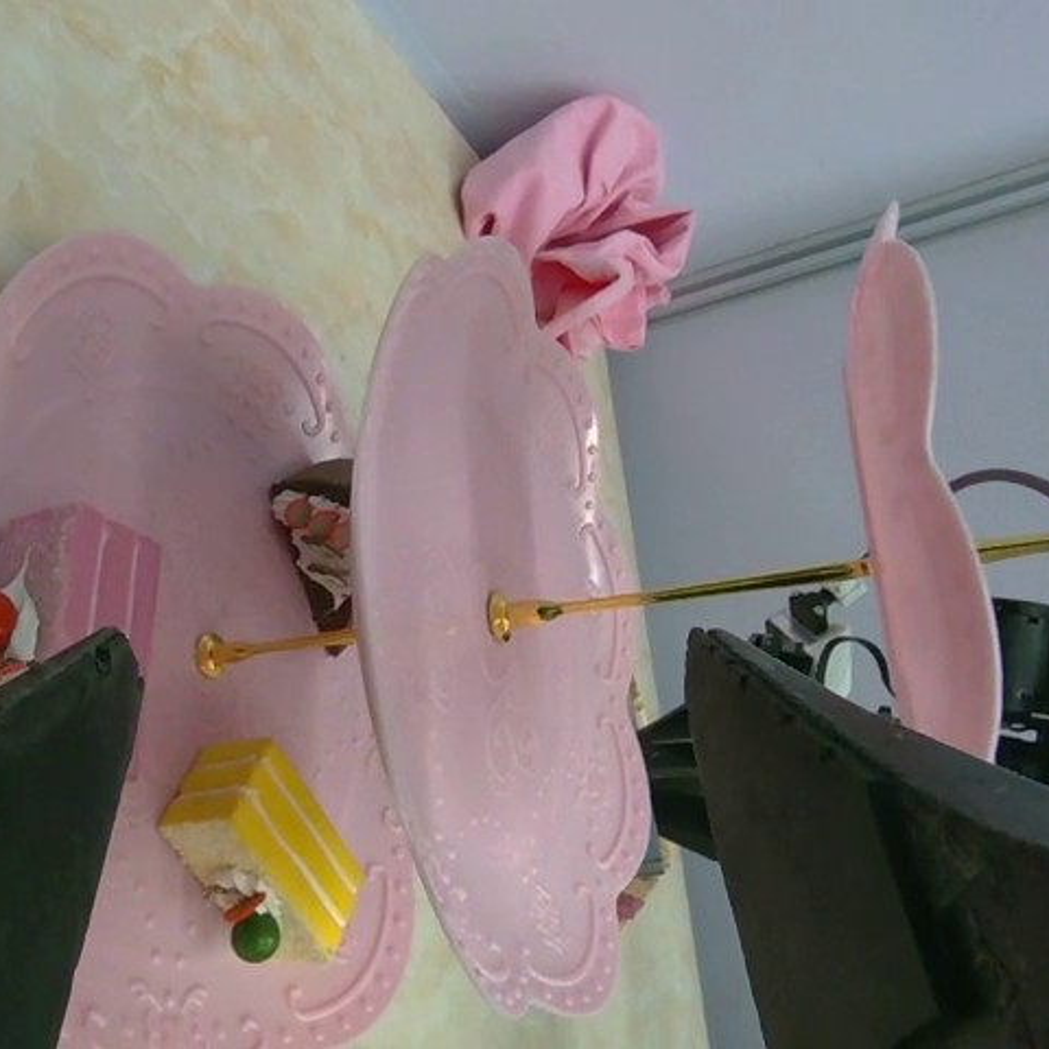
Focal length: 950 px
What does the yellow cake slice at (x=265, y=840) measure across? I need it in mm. 41
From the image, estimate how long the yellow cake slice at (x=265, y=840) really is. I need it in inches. 2.9
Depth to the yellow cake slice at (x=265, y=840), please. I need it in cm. 26.7
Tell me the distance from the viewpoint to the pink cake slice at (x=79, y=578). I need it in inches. 9.0
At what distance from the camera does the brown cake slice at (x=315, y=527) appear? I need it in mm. 344
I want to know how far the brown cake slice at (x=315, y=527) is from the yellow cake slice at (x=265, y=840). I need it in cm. 11.7
